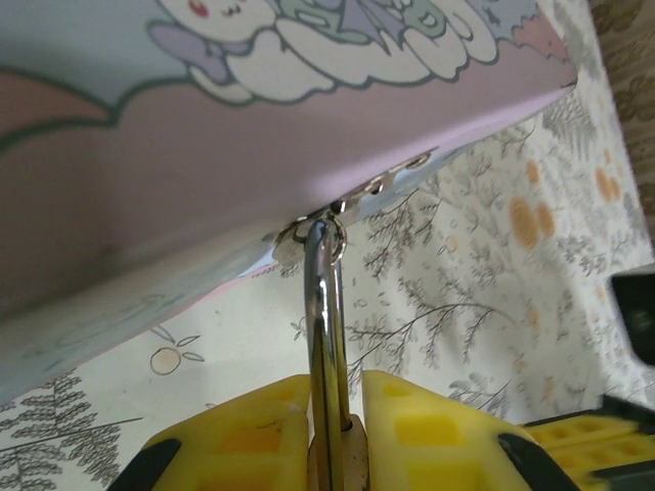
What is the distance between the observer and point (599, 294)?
0.35 metres

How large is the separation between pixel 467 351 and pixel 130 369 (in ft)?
0.54

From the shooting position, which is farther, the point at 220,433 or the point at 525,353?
the point at 525,353

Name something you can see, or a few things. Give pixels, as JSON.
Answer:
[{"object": "padlock", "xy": [325, 307]}, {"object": "cartoon tin", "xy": [256, 153]}]

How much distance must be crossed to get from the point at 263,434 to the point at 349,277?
102 millimetres

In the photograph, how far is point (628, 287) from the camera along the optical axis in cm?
16.9

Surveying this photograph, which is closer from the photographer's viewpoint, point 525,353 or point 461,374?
point 461,374

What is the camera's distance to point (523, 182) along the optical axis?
11.86 inches

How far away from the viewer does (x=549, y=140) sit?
35.4cm

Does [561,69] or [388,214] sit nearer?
[561,69]

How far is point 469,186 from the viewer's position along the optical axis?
9.80 inches

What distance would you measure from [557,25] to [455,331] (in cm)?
42.0

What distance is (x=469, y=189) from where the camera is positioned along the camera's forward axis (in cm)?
24.8

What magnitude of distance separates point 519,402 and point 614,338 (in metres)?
0.19

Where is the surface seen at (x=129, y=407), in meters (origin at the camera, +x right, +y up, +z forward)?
(-0.056, -0.045, 0.109)

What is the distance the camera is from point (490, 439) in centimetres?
6.1

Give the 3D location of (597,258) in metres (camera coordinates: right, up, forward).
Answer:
(0.250, -0.011, 0.370)

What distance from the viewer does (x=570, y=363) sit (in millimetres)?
288
